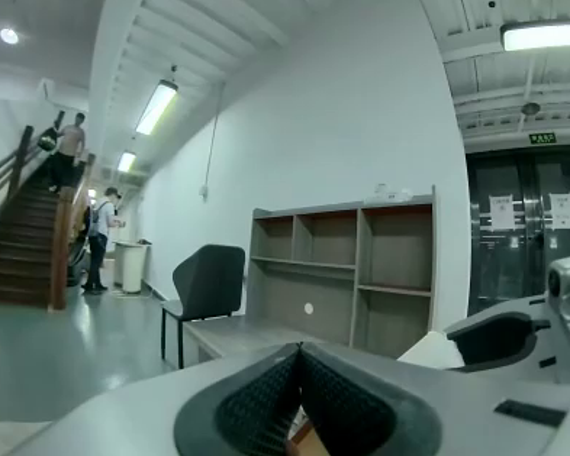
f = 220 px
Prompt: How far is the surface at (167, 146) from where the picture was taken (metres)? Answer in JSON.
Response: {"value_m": 3.329}

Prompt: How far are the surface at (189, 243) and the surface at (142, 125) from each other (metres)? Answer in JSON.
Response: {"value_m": 1.657}

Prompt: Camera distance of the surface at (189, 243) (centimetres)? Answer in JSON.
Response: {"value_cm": 212.1}

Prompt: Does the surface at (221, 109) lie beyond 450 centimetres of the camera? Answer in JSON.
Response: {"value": false}

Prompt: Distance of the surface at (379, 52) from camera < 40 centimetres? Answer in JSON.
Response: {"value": false}

